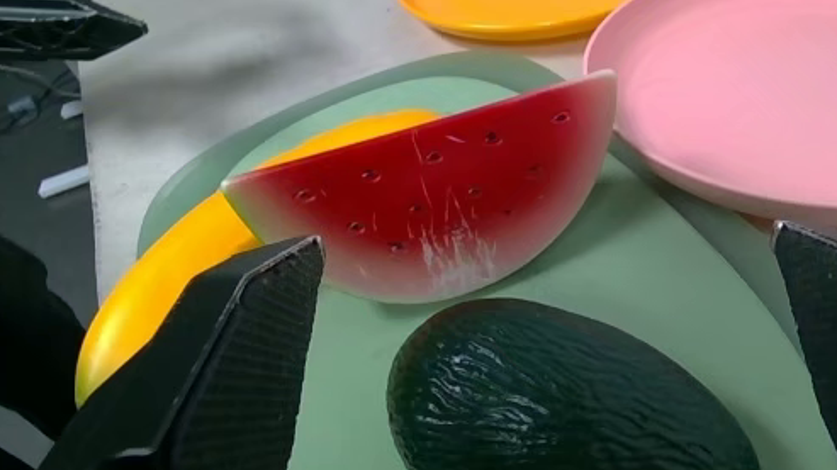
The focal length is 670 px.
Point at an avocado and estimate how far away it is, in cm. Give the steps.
Location: (542, 423)
Opposite edges: (388, 398), (753, 450)
Size in pixels = √((753 − 388)² + (450 − 398)²) = 369 px
Actual size ≈ 8.5 cm
Depth = focal length × actual size ÷ size in pixels = 670 × 8.5 ÷ 369 = 15.4 cm
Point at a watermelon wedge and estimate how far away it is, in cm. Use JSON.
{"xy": [430, 211], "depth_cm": 21.6}
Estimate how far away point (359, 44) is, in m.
0.403
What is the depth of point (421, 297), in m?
0.227
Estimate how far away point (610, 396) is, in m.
0.148
